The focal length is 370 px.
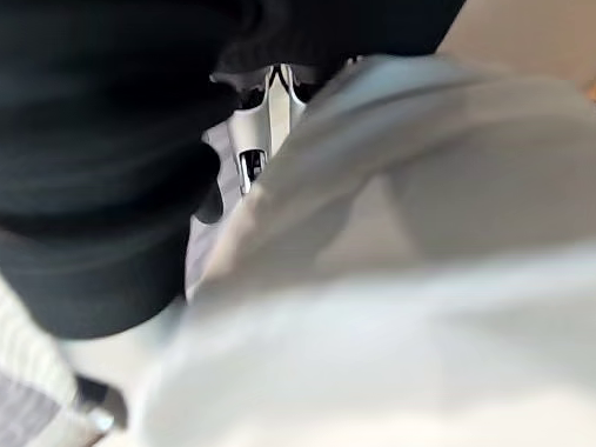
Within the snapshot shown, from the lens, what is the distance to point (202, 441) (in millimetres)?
83

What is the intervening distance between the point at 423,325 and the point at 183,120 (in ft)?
0.211

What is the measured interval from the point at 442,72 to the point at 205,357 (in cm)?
11.6

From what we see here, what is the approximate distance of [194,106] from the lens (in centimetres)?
7.0

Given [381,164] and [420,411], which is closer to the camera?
[420,411]

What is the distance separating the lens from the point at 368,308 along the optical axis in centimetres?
8.5

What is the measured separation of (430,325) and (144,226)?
63 mm

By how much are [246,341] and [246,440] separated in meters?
0.021

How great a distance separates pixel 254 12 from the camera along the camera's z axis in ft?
0.241

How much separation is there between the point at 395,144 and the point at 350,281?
0.149ft

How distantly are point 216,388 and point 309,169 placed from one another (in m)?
0.067

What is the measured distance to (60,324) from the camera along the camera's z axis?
8.3 cm

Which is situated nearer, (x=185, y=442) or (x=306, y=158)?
(x=185, y=442)

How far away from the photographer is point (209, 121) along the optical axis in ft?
0.245

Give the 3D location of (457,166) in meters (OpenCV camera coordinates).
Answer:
(0.040, -0.014, 0.100)

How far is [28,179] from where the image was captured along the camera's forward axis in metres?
0.060

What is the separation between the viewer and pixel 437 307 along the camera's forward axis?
3.27 inches

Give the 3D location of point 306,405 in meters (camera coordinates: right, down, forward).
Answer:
(0.002, 0.039, 0.081)

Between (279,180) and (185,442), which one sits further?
(279,180)

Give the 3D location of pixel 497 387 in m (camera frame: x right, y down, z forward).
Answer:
(0.038, 0.031, 0.075)

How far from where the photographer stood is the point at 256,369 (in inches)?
3.35
